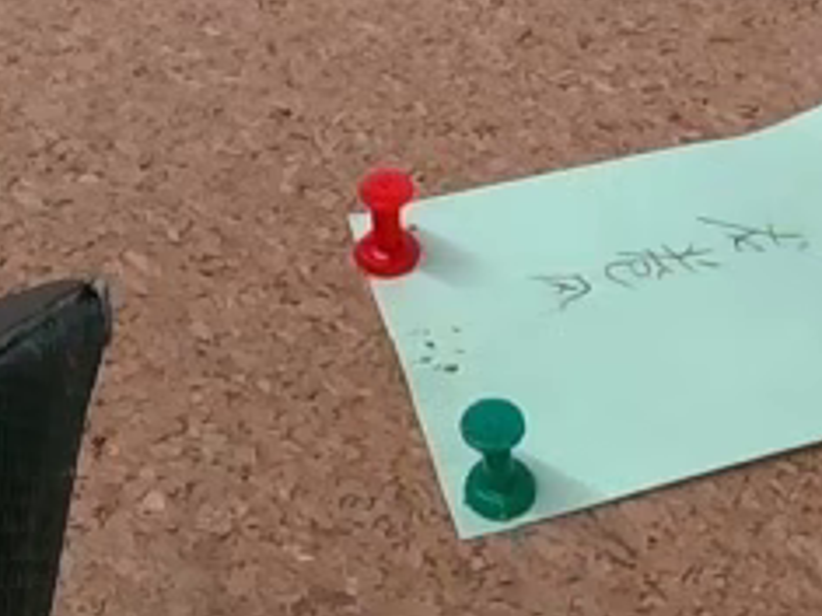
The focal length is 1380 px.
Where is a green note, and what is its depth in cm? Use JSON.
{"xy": [690, 309], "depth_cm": 16.8}
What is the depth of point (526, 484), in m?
0.149
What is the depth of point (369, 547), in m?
0.145
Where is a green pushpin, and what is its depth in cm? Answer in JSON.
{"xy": [498, 491], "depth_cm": 14.9}
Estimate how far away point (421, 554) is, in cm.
14.5
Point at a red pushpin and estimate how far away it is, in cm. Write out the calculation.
Position in the image: (390, 250)
Edge pixels: (388, 169), (388, 274)
Apparent size = 274 − 169 = 105 px
Real size ≈ 1.4 cm
Distance from the camera = focal length × real size ÷ apparent size = 1380 × 1.4 ÷ 105 = 18.4 cm
